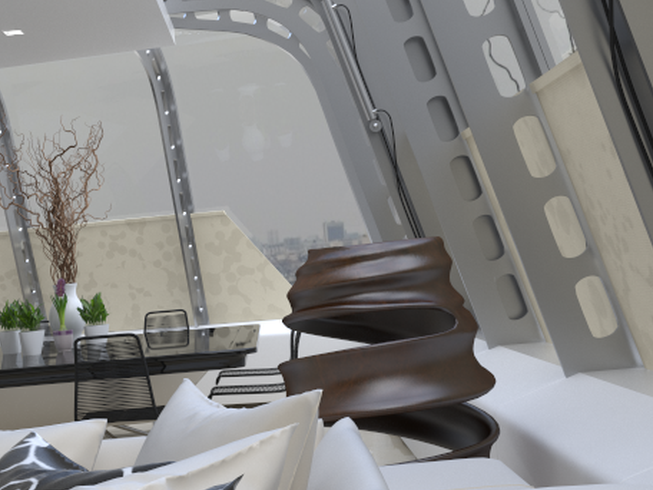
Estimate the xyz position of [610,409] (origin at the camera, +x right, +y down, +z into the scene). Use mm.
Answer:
(809, 468, 3640)

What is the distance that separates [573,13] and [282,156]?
8.05 metres

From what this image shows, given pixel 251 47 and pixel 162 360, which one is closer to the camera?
pixel 162 360

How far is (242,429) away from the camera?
2.11 m

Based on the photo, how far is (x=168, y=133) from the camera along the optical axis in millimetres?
10782

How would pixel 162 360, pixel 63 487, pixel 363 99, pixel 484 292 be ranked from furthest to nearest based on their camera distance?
pixel 363 99 → pixel 162 360 → pixel 484 292 → pixel 63 487

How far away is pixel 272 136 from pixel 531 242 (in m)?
6.59

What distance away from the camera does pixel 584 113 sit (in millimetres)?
3901

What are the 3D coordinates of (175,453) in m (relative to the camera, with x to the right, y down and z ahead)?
(-0.26, 0.36, 2.18)

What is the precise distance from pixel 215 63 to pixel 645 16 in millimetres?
8097

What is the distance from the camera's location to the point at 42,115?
11.1 m

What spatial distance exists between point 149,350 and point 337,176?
12.3 ft

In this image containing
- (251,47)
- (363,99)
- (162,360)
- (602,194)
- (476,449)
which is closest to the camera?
(476,449)

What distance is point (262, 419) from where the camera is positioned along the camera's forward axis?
82.6 inches

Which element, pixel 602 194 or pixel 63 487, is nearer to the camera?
pixel 63 487

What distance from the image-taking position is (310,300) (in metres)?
3.61

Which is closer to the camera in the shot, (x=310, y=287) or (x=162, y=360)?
(x=310, y=287)

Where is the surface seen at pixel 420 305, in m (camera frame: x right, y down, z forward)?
(0.26, 0.17, 3.52)

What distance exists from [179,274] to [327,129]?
187 cm

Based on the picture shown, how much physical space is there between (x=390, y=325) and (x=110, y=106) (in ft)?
24.4

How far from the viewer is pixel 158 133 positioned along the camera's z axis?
1099 cm

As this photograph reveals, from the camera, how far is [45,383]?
6.89 metres

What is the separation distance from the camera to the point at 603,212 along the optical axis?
4.12 metres
